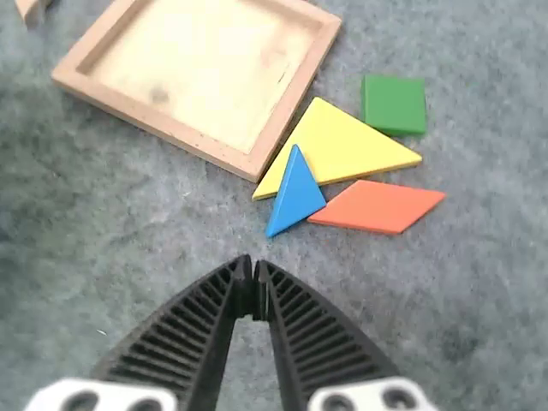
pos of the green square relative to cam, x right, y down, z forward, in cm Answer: (6.4, -6.1, 22.4)
